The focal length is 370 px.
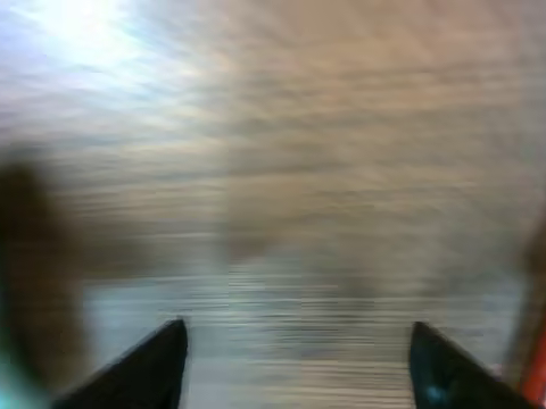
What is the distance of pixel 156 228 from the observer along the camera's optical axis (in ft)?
0.358

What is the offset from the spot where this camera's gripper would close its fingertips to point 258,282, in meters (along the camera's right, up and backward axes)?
(-0.010, 0.012, -0.015)

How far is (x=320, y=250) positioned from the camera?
102 mm

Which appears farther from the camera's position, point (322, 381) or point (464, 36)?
point (322, 381)

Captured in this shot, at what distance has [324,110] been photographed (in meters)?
0.087

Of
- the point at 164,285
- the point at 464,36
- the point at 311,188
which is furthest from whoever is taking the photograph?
the point at 164,285

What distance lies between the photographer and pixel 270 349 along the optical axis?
0.393 feet

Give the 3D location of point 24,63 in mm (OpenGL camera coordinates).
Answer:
(-62, 36, -96)

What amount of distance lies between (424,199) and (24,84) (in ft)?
0.350

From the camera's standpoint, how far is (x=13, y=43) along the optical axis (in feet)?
0.311

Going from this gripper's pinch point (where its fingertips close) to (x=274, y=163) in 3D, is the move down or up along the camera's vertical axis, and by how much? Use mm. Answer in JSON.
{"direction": "up", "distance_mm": 45}

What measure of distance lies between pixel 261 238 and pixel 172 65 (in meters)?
0.050

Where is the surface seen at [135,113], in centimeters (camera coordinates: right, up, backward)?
(-3.5, 2.3, -9.6)

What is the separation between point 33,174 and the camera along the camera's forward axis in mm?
109

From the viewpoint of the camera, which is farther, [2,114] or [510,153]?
[2,114]

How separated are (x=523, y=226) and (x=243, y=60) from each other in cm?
8.1

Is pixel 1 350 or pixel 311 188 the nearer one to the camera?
pixel 311 188

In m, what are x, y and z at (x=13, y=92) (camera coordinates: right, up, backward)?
(-0.068, 0.029, -0.100)

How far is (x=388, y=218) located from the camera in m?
0.095

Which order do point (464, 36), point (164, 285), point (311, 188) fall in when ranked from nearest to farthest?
point (464, 36) → point (311, 188) → point (164, 285)

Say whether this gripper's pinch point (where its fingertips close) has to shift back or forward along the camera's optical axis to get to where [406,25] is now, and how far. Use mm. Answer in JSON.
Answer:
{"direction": "back", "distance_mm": 18}

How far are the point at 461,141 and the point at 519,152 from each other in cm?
1.4

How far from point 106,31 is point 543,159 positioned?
4.23 inches

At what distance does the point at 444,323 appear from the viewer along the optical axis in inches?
4.12

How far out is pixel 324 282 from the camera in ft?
0.348

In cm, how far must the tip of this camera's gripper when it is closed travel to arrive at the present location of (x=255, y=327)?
2.6
